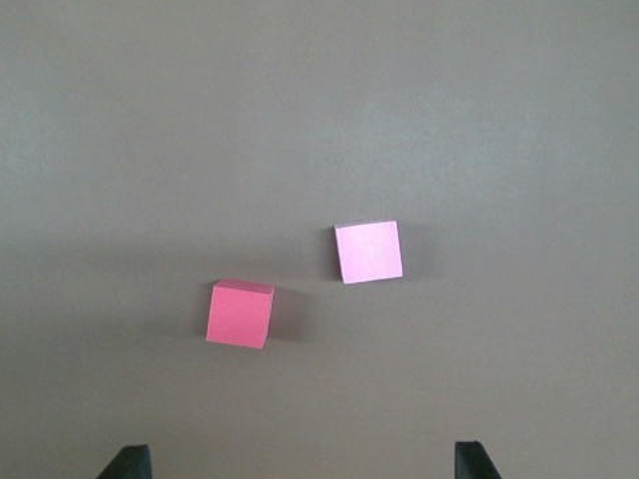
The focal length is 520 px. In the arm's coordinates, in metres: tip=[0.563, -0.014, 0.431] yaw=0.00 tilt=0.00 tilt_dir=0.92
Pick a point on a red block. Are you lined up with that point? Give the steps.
Red block: pixel (240, 312)
Where the gripper would land: (325, 271)
Error right in the picture ≈ -0.088 m
Error up in the picture ≈ -0.034 m
Picture right, in the arm's axes = (cos(yaw), sin(yaw)) = (cos(0.00), sin(0.00)) = (1.000, 0.000)
Picture up, in the arm's axes = (-sin(yaw), cos(yaw)) = (0.000, 1.000)
Move = error right × picture right + error up × picture up = -0.088 × (1.000, 0.000) + (-0.034) × (0.000, 1.000) = (-0.088, -0.034) m
Goal = tip + move = (0.563, -0.014) + (-0.088, -0.034) = (0.475, -0.048) m
Distance to move = √((-0.088)² + (-0.034)²) = 0.094 m
Lined up (within 0.02 m)? 0.094 ≥ 0.02, so no
